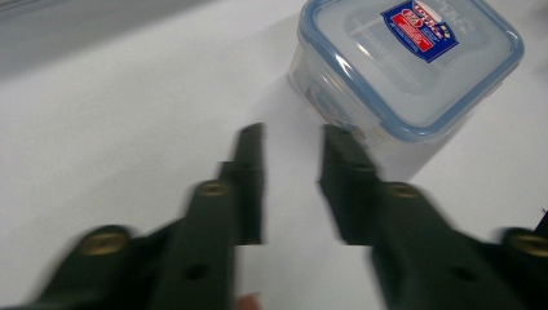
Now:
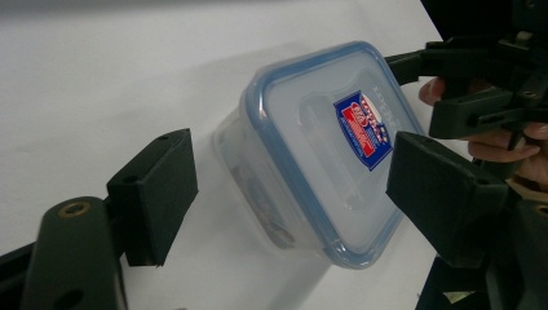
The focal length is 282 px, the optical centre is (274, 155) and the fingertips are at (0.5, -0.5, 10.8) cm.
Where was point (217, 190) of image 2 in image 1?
[297, 112]
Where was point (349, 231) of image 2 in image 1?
[408, 111]
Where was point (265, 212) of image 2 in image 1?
[336, 116]
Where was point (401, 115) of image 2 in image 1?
[472, 12]
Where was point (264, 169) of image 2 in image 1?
[323, 75]
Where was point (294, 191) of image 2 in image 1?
[348, 82]
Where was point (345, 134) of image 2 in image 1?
[396, 36]
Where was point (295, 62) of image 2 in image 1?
out of view
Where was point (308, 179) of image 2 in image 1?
[360, 71]
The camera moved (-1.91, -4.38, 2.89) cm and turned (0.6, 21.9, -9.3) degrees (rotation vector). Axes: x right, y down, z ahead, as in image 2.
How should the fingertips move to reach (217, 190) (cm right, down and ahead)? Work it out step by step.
In image 1: (297, 112)
Lens distortion: small
Without the rotation = (297, 112) rotated by (-0.6, -21.9, 9.3) degrees = (194, 109)
Disparity in y = 109 - 190 = -81 px
Pixels from centre = 109 - 155 = -46 px
Depth = (focal length · move down - pixels from centre · move ahead) / disparity = (282 · (-4.38) - (-46) · 2.89) / (-81) = (-1235.16 - (-132.94)) / (-81) = -1102.22 / (-81) = 13.6 cm
Right of the camera = (x - centre x) · depth / focal length = (217 - 274) · 13.6 / 282 = -2.7 cm
Down from the camera = (y - centre y) · depth / focal length = (190 - 155) · 13.6 / 282 = 1.7 cm
From the fingertips = (right, down, depth) - fingertips = (-2.7, 1.7, 13.6) - (0.5, -0.5, 10.8) = (-3.2, 2.2, 2.8) cm
Between the fingers? no
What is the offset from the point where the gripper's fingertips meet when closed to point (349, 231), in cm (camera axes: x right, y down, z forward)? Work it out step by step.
In image 1: (408, 111)
Lens distortion: small
Without the rotation = (408, 111) rotated by (-0.6, -21.9, 9.3) degrees = (296, 130)
Disparity in y = 130 - 231 = -101 px
Pixels from centre = 130 - 155 = -25 px
Depth = (focal length · move down - pixels from centre · move ahead) / disparity = (282 · (-4.38) - (-25) · 2.89) / (-101) = (-1235.16 - (-72.25)) / (-101) = -1162.91 / (-101) = 11.5 cm
Right of the camera = (x - centre x) · depth / focal length = (349 - 274) · 11.5 / 282 = 3.1 cm
Down from the camera = (y - centre y) · depth / focal length = (231 - 155) · 11.5 / 282 = 3.1 cm
From the fingertips = (right, down, depth) - fingertips = (3.1, 3.1, 11.5) - (0.5, -0.5, 10.8) = (2.6, 3.6, 0.7) cm
Between the fingers? no
